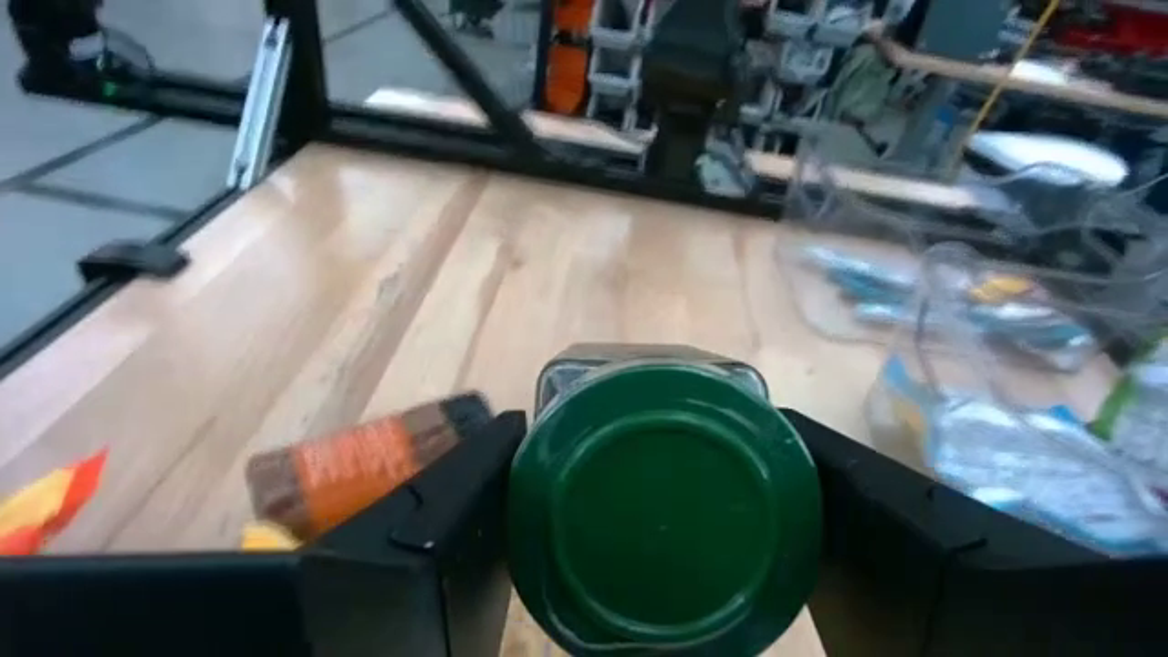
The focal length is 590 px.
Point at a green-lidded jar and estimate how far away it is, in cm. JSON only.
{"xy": [663, 499], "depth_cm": 7.6}
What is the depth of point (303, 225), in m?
0.460
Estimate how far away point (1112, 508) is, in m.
0.284
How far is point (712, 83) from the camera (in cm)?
50.8
